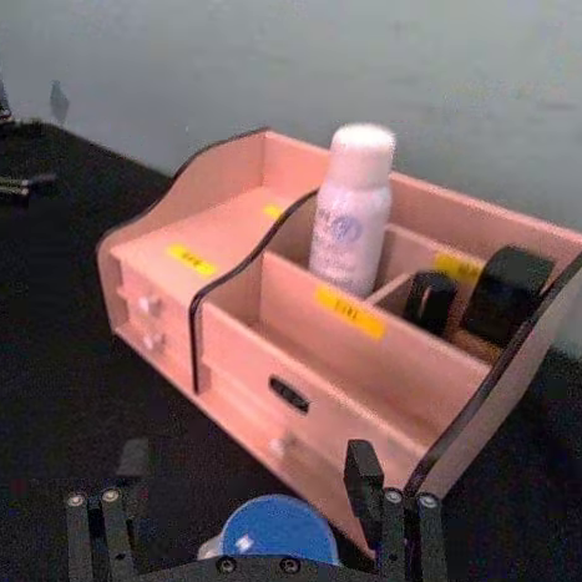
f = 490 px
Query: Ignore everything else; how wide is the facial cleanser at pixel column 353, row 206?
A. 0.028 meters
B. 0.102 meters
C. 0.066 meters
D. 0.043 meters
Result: D
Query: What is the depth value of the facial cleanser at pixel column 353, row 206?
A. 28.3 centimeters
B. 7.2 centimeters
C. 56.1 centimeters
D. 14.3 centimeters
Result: A
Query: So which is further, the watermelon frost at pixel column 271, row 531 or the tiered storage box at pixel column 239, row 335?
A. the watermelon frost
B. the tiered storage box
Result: B
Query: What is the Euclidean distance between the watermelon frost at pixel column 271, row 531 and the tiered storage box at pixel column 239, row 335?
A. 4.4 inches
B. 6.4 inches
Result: A
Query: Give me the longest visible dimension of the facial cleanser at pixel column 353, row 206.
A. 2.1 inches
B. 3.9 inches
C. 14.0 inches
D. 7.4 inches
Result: B
